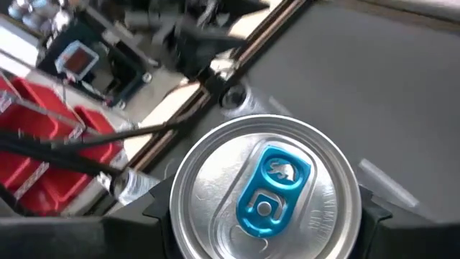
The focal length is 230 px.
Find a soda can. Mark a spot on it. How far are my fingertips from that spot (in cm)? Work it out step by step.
Where the fingertips would meet: pixel (253, 170), depth ≈ 10.9 cm
Soda can: pixel (266, 201), depth ≈ 7.4 cm
Ahead = object depth - fingertip depth = 7.4 - 10.9 = -3.5 cm
Right of the fingertips ≈ 0.1 cm
Down from the fingertips ≈ 0.4 cm
Straight-line distance = √(ahead² + right² + down²) = √((-3.5)² + 0.1² + 0.4²) = 3.5 cm
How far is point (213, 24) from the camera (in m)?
0.352
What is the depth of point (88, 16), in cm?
234.4
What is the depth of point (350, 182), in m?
0.072
